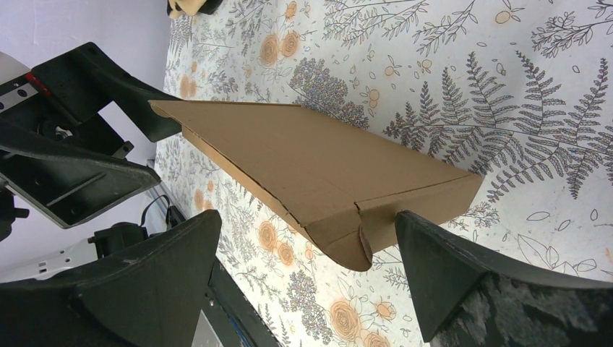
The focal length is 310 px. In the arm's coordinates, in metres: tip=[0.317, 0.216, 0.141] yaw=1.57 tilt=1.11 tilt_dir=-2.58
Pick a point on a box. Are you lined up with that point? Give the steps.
Box: at (332, 176)
Going straight down, the gripper lands at: (439, 198)
Offset right in the image ≈ 0.001 m
Offset up in the image ≈ 0.018 m
Image right, in the arm's axes = (cos(yaw), sin(yaw)) = (cos(1.57), sin(1.57)) = (0.001, 1.000)
Image up, in the arm's axes = (-sin(yaw), cos(yaw)) = (-1.000, 0.001)
Move = offset right · image right + offset up · image up = 0.001 · (0.001, 1.000) + 0.018 · (-1.000, 0.001) = (-0.018, 0.001) m
Target = tip + move = (0.317, 0.216) + (-0.018, 0.001) = (0.299, 0.217) m
Length of the move = √((-0.018)² + 0.001²) = 0.018 m
Lined up (within 0.02 m)? 0.018 < 0.02, so yes
